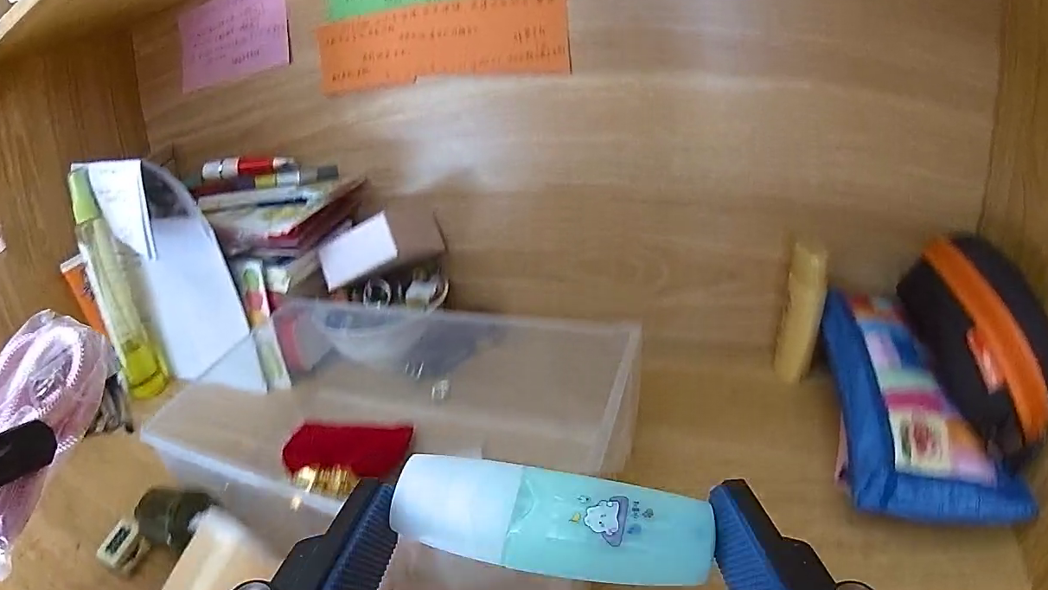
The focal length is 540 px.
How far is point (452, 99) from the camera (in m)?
0.364
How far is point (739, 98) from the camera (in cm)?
31.7
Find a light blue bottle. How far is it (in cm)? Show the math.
Pixel: (531, 519)
Endpoints: (544, 575), (562, 472)
Size in the image = √((562 − 544)² + (575 − 472)²) = 105 px
Physical size ≈ 2.2 cm
Distance = focal length × physical size / size in the image = 540 × 2.2 / 105 = 11.3 cm
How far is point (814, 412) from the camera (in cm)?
34.1
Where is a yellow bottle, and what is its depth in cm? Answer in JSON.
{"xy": [805, 300], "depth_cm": 32.8}
